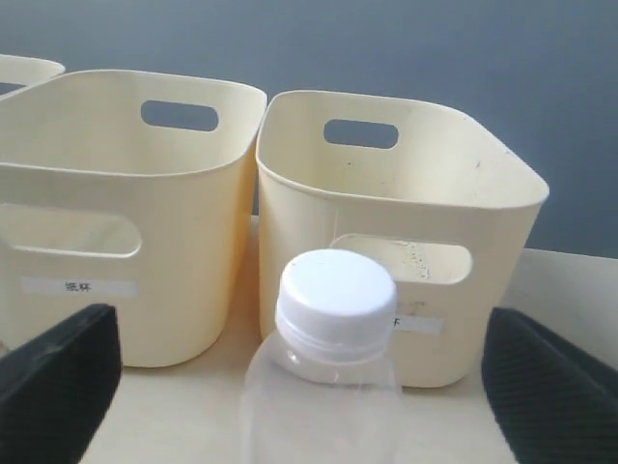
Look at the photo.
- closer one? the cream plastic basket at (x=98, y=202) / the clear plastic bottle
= clear plastic bottle
